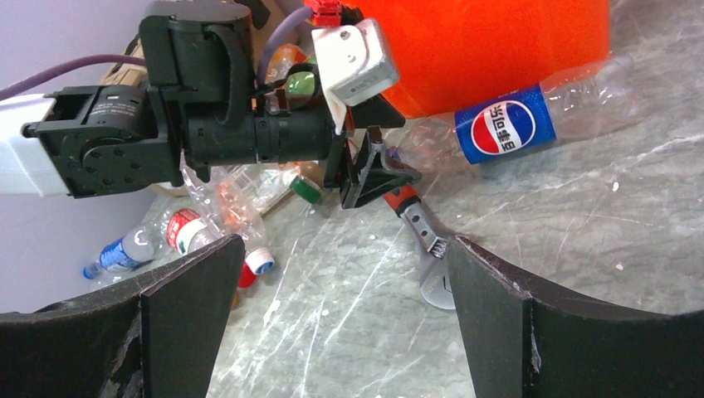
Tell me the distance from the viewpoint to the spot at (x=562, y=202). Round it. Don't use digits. thirty centimetres
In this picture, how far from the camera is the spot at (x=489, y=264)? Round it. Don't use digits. eleven centimetres
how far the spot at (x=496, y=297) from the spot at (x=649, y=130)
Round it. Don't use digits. twenty-nine centimetres
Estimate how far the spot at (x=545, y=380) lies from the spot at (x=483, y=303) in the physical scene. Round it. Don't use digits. three centimetres
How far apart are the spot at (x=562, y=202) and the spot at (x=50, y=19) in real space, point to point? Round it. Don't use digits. ninety-three centimetres
